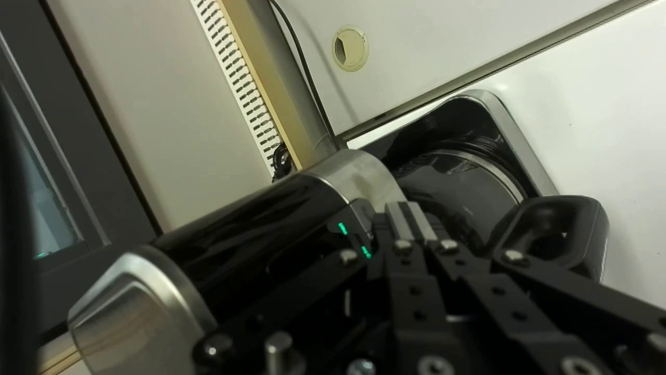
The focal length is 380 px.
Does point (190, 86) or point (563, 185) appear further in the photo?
point (190, 86)

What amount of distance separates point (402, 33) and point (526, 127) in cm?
27.2

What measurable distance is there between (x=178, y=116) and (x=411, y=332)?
55.0cm

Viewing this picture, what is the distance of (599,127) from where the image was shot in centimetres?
34.2

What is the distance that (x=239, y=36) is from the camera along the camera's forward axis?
60.0 centimetres

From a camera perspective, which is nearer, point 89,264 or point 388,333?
point 388,333

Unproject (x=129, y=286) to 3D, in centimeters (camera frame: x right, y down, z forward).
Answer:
(-7.5, 3.6, 14.1)

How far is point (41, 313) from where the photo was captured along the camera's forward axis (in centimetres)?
36.8

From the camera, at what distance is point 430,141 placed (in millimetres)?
384

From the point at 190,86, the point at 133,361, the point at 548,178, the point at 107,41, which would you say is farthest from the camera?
the point at 190,86

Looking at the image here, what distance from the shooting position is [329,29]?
645 millimetres

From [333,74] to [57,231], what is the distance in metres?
0.461

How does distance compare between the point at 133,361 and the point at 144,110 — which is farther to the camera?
the point at 144,110

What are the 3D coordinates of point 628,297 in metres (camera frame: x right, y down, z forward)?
(0.080, 0.029, 0.103)

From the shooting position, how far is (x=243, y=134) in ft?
2.079

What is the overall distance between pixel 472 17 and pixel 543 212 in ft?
1.058

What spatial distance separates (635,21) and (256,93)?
47.6 centimetres

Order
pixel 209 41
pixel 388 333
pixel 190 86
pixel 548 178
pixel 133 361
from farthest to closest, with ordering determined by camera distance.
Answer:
pixel 209 41 > pixel 190 86 > pixel 548 178 > pixel 133 361 > pixel 388 333

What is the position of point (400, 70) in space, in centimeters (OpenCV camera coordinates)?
(10.4, -18.2, 59.0)

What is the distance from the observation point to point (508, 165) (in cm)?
34.5

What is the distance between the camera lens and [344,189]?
0.189 m

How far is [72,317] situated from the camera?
23.7cm

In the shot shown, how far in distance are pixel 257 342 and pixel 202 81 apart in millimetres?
593
